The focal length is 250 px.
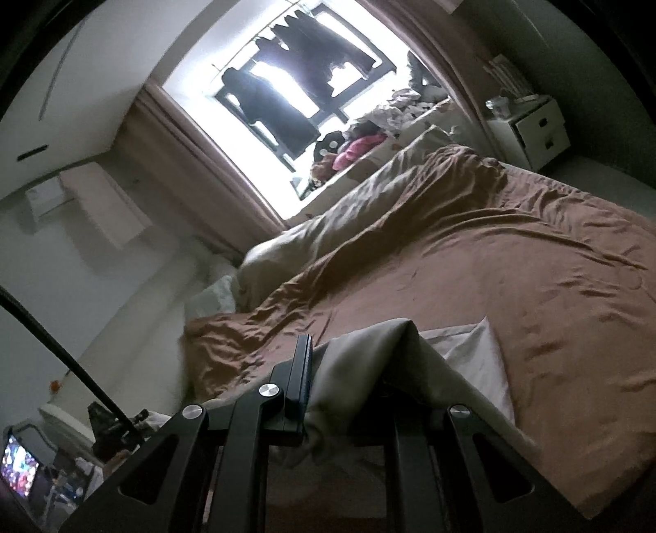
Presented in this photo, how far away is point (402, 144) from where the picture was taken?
56.30 inches

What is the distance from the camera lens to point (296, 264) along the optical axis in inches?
50.17

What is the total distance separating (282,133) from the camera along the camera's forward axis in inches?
69.57

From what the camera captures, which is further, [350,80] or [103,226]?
[350,80]

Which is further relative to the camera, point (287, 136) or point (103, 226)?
point (287, 136)

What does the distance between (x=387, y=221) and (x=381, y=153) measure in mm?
883

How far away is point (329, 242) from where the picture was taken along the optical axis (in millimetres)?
1182

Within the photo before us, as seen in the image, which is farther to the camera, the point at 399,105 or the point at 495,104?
the point at 399,105

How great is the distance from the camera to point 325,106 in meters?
1.963

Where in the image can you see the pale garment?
(369,361)

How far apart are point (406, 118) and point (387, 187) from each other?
2.693ft

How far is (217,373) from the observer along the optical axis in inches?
40.92

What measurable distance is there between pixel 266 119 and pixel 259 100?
203 millimetres

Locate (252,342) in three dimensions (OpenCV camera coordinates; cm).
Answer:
(-31.8, 25.9, 106.2)

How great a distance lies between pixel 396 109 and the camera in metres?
1.420

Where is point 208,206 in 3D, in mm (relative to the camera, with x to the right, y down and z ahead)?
(-852, -531, 1699)

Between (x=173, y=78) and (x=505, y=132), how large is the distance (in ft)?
7.668

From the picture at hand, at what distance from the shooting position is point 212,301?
140.2cm
